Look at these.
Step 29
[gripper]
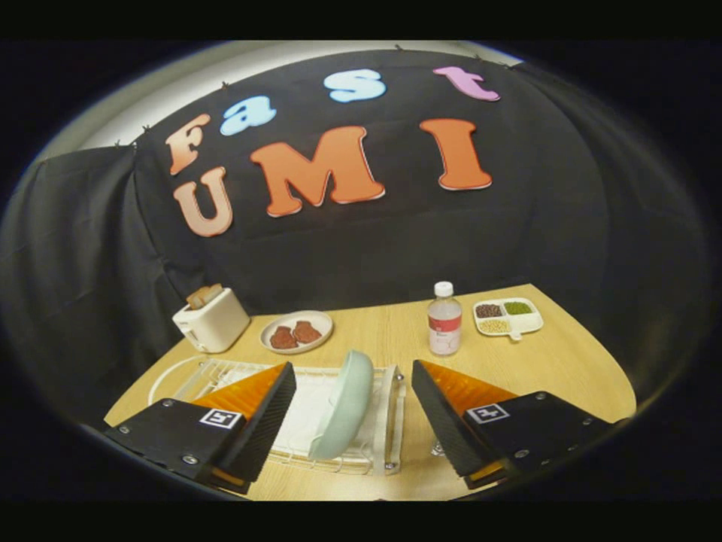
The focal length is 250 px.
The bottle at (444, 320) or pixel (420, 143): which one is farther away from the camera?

pixel (420, 143)

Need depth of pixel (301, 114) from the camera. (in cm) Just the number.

52.7

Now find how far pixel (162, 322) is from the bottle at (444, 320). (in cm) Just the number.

110.3

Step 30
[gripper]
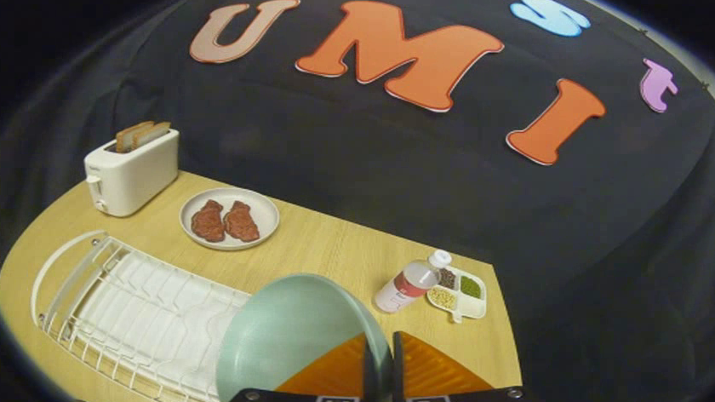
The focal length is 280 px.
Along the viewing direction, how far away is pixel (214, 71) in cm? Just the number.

49.5

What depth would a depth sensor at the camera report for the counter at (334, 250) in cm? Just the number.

56.1

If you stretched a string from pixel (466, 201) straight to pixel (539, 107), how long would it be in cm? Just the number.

30.5

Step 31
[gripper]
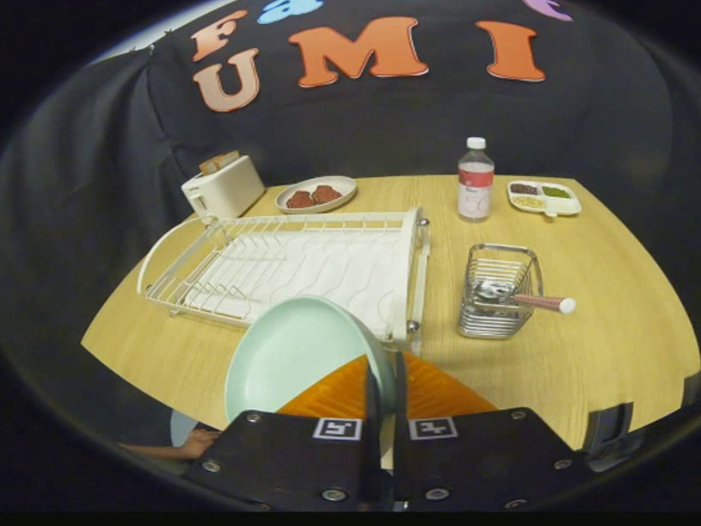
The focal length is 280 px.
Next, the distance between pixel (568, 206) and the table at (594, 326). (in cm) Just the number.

32.1

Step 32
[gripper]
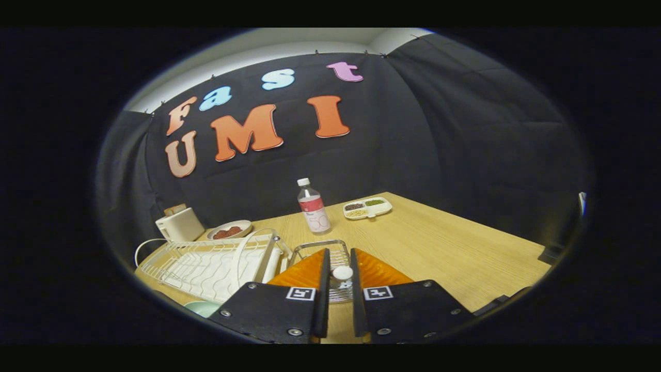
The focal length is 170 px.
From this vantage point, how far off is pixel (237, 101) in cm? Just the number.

57.9

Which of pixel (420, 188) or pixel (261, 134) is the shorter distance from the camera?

pixel (261, 134)

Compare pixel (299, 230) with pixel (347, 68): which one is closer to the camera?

pixel (299, 230)

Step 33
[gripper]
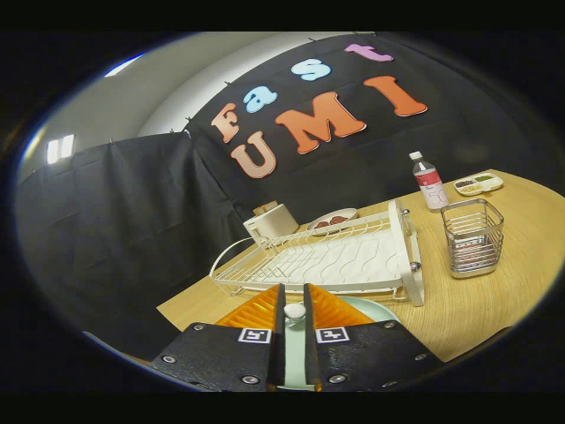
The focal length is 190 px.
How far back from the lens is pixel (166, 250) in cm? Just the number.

91.6

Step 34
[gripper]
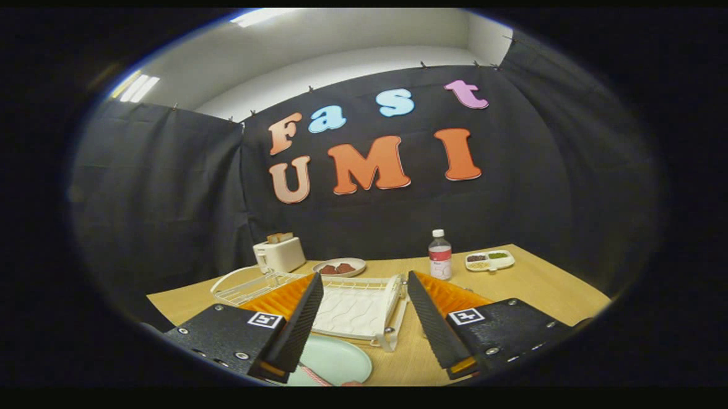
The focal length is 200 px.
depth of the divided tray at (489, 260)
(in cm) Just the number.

54.5

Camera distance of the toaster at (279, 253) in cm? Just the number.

69.0

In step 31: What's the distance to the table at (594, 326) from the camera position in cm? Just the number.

27.5

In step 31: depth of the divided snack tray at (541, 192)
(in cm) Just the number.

50.5

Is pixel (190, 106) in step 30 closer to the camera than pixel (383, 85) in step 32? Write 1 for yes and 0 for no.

1

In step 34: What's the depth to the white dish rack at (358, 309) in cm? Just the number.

41.9

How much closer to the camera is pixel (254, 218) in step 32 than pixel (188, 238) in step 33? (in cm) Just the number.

32.6

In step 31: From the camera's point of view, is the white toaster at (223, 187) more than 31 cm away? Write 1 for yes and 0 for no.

1

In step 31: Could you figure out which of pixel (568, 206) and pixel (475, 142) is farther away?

pixel (568, 206)

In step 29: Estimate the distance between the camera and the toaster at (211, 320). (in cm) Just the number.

54.1

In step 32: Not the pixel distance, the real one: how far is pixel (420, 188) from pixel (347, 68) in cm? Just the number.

79.2

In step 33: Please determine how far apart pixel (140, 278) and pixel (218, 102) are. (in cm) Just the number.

122.9

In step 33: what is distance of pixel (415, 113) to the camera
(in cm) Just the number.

47.7

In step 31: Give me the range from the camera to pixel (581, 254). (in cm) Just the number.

37.3

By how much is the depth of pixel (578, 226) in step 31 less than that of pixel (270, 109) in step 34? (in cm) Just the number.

59.2

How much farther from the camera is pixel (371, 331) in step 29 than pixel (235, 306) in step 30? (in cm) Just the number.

20.3

